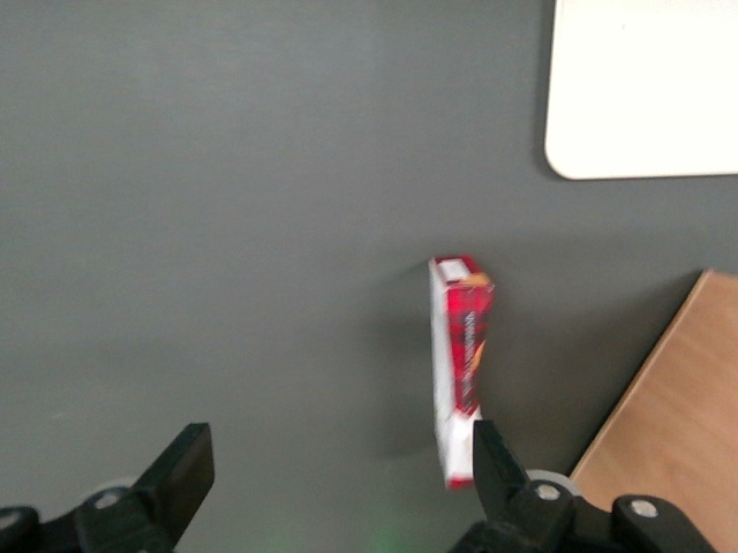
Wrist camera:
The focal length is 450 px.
Operator: What's the camera depth reading for the red cookie box in cm?
Robot: I'd estimate 39.0 cm.
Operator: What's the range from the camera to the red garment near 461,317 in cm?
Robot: I don't see the red garment anywhere in the frame.
Operator: Where in the image can you see any tray?
Robot: 647,85
